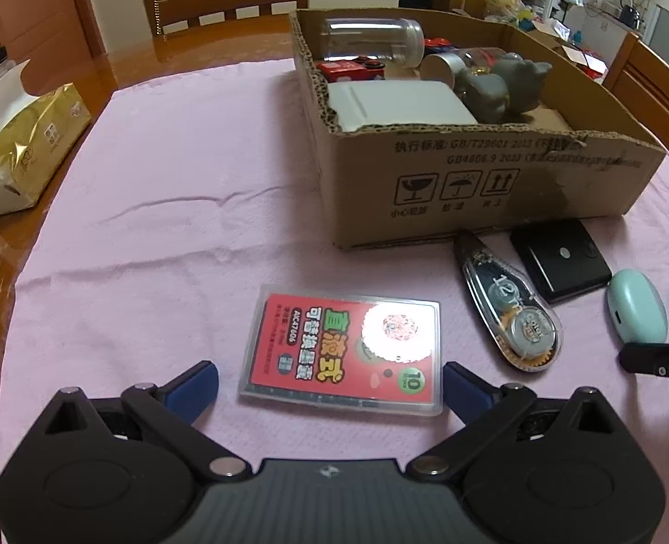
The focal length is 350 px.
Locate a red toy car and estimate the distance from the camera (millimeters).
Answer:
(351, 69), 216 millimeters

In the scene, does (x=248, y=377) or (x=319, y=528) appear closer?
(x=319, y=528)

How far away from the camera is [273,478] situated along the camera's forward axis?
55 mm

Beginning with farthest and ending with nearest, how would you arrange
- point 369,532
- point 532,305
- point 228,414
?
point 532,305 → point 228,414 → point 369,532

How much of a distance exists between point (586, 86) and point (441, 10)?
150.83 inches

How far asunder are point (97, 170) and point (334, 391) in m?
0.259

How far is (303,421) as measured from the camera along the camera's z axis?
137 millimetres

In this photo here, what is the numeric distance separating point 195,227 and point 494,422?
18.4cm

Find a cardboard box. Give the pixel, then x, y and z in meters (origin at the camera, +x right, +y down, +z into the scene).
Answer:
(494,176), at (0.079, -0.048, 0.152)

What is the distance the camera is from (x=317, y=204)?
20.4 cm

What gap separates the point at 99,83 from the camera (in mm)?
346

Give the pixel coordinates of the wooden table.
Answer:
[78, 79]

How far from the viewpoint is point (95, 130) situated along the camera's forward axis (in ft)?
0.880

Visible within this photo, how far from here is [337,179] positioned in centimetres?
14.1

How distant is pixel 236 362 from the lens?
15.1 centimetres

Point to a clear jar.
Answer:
(370,36)

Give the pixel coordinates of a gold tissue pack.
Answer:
(23, 148)

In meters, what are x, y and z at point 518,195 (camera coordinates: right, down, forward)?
(0.102, -0.043, 0.168)

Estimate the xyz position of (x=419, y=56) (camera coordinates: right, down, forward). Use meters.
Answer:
(0.080, -0.204, 0.273)

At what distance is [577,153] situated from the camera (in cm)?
14.4

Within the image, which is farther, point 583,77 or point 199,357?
point 583,77

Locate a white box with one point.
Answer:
(397, 107)

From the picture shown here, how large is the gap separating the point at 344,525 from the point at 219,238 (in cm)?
17.1
